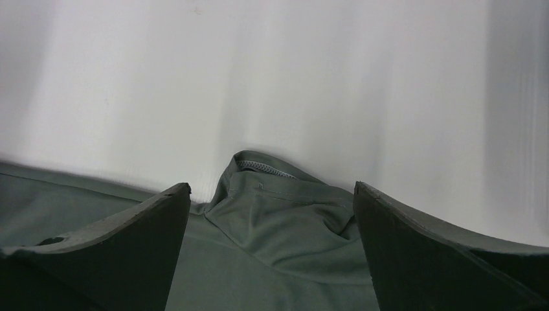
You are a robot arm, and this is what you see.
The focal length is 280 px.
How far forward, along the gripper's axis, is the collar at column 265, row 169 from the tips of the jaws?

Something like 8 cm.

